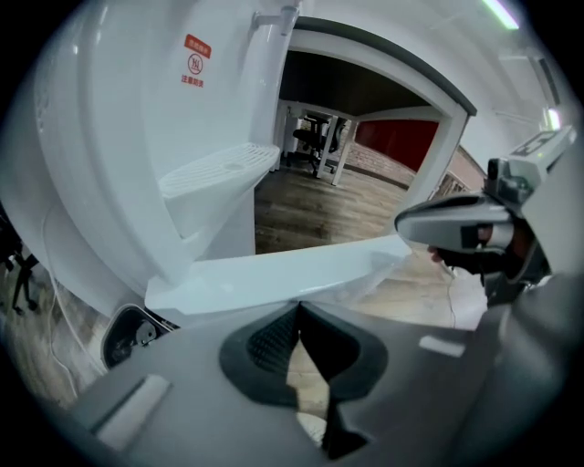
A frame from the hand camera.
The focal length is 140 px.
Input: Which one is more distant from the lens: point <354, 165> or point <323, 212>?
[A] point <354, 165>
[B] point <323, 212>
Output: [A]
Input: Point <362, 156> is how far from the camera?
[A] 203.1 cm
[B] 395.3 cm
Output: [A]
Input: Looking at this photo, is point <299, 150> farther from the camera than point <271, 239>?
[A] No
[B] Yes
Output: [B]
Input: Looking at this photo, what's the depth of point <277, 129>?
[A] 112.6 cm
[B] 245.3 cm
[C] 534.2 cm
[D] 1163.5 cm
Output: [A]
